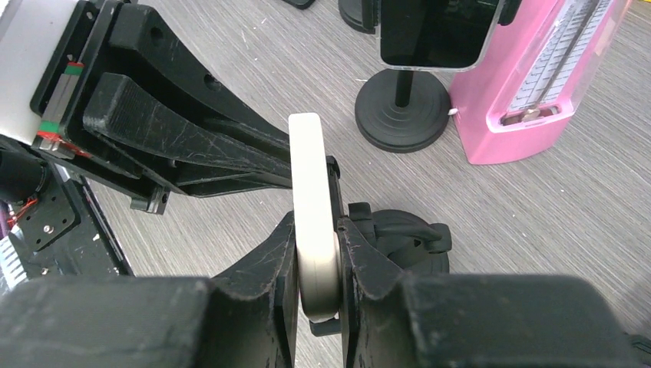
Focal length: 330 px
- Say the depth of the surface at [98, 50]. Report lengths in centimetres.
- ~12.3 centimetres
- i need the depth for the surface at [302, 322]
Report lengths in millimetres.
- ~350 millimetres
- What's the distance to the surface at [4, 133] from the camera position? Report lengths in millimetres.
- ~112 millimetres
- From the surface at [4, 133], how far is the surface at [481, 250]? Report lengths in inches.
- ~14.5 inches
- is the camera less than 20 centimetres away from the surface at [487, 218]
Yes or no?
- No
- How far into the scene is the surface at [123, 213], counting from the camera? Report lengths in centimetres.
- ~42.5 centimetres
